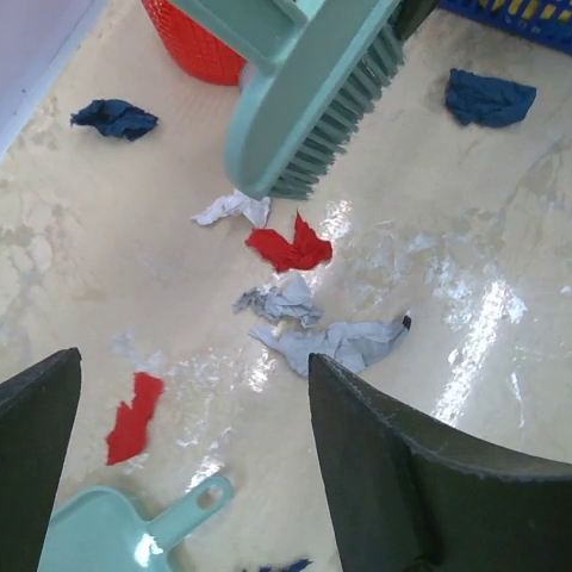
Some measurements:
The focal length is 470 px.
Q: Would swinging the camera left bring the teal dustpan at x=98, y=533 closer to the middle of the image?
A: yes
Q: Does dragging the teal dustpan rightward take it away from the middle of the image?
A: no
